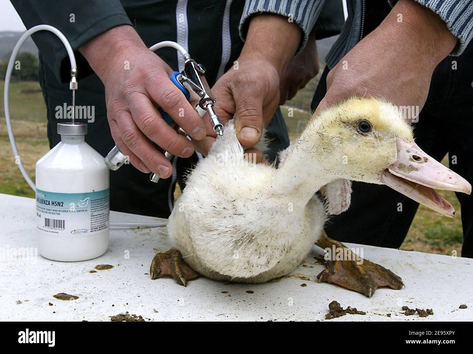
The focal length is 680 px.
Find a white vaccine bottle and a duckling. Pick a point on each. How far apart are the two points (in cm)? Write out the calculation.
White vaccine bottle: at (72, 198), depth ≈ 76.1 cm
Duckling: at (287, 201), depth ≈ 69.9 cm
Difference across the image ≈ 23.6 cm
Depth difference = 76.1 - 69.9 = 6.2 cm
Distance = sqrt(difference across the image^2 + depth difference^2) = sqrt(23.6^2 + 6.2^2) = 24.4 cm
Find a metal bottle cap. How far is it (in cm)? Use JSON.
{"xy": [72, 128], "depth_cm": 76.5}
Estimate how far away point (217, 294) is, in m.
0.731
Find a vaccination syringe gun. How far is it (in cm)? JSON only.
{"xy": [193, 95], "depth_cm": 75.3}
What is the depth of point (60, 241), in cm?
77.8
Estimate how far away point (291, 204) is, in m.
0.700
